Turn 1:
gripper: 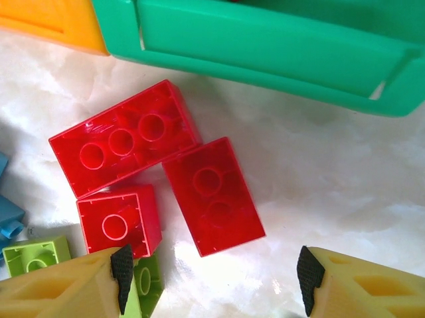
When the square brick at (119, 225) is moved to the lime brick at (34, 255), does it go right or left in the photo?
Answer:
Left.
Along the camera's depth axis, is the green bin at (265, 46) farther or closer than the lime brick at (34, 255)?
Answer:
Closer.
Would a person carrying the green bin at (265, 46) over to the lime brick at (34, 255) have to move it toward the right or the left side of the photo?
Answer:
Left.
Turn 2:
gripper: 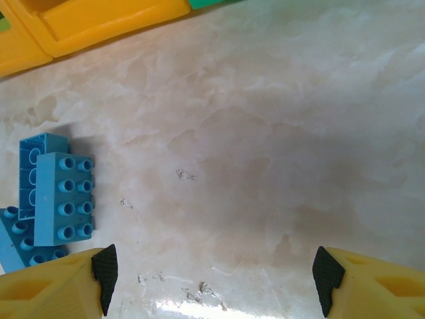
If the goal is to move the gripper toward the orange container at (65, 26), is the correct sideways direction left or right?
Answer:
Left.
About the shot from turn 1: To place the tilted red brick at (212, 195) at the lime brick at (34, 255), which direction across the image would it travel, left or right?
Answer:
Left.
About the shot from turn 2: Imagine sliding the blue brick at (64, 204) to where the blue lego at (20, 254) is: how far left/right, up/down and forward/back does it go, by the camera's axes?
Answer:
3.5 centimetres to the left; 3.6 centimetres down; 0.6 centimetres forward.
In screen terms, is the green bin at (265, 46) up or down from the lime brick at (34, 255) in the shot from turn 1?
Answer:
Up.
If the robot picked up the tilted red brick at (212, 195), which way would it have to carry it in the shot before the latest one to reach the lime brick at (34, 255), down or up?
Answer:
Down.
